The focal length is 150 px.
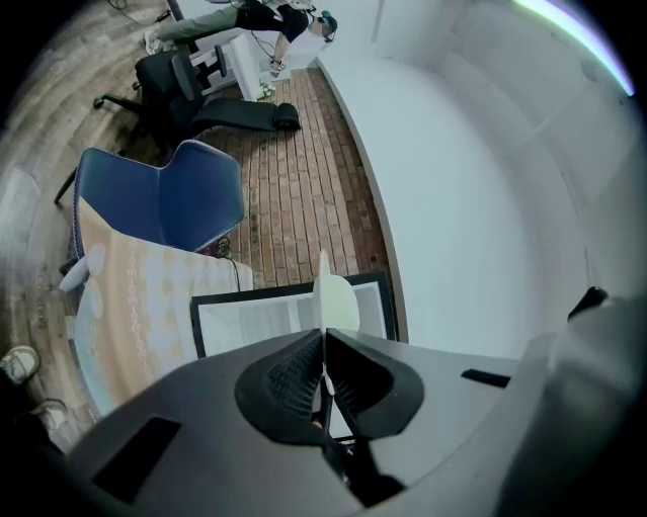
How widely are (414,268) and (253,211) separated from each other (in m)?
0.818

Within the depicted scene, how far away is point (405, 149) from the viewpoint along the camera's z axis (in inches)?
26.20

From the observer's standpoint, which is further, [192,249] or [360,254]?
[360,254]

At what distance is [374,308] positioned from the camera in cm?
29.4

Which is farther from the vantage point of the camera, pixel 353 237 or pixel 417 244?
pixel 353 237

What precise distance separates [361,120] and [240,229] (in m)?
0.920

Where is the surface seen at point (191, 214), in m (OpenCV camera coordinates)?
(-0.494, -0.163, 0.458)

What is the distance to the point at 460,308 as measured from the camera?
0.563 m

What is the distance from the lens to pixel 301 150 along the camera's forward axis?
80.3 centimetres

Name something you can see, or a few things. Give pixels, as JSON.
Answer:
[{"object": "plate", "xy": [326, 294]}]

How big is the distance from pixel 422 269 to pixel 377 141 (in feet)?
2.274

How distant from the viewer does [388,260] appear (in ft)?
2.360

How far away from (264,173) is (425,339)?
116.8 centimetres

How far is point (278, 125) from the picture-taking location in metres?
0.719

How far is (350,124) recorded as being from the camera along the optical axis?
29.17 inches

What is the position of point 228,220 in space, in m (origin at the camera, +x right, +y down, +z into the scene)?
(-0.366, -0.148, 0.523)

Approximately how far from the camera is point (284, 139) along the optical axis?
0.813 meters

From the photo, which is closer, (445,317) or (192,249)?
(192,249)
